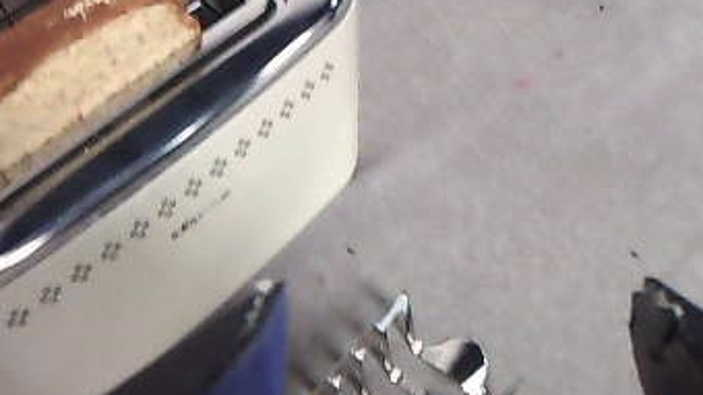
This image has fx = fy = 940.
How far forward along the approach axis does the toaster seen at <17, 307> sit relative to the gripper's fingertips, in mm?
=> 192 mm.
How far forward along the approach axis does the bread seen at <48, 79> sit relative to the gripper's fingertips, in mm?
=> 194 mm.
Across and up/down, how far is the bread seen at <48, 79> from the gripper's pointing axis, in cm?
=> Left 14.2 cm and down 2.8 cm.
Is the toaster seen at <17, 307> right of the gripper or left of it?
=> Left.
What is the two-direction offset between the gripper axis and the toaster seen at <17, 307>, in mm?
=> Left 166 mm and down 116 mm.
